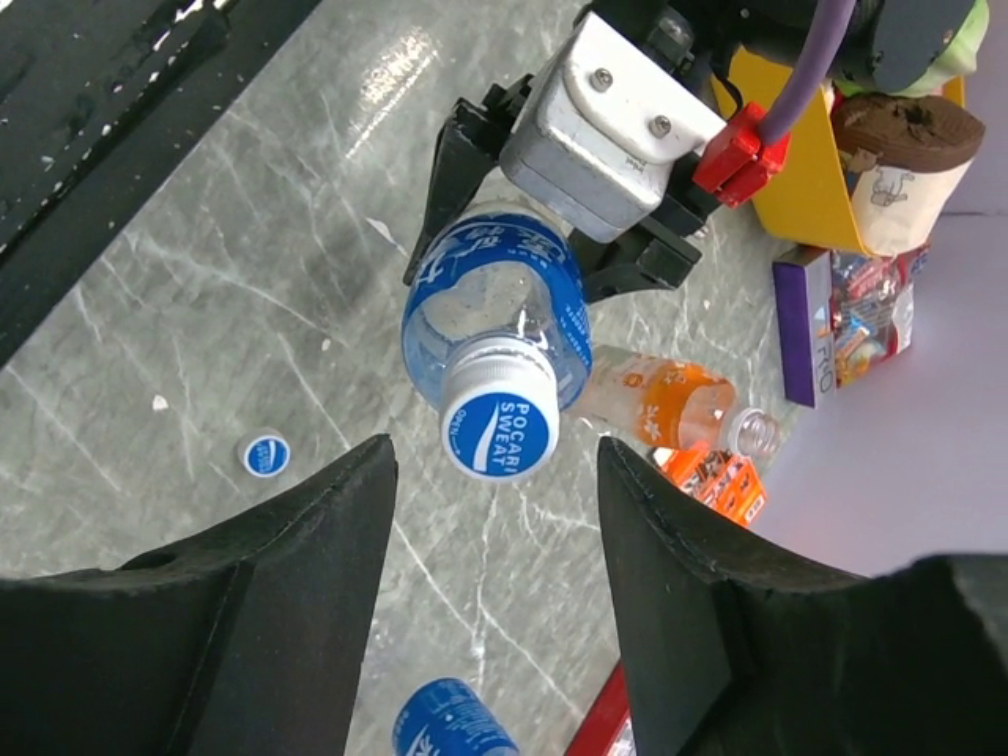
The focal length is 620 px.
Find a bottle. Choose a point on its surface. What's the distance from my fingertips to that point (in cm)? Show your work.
Where the fingertips would meet: at (493, 451), depth ≈ 14.9 cm
Bottle: at (495, 318), depth ≈ 17.7 cm
Forward = object depth - fingertip depth = 17.7 - 14.9 = 2.8 cm
Right of the fingertips ≈ 0.0 cm
Down from the fingertips ≈ -3.4 cm
Distance = sqrt(forward^2 + right^2 + down^2) = sqrt(2.8^2 + 0.0^2 + (-3.4)^2) = 4.4 cm
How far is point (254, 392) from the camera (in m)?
0.40
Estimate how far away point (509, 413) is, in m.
0.15
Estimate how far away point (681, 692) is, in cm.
7.2
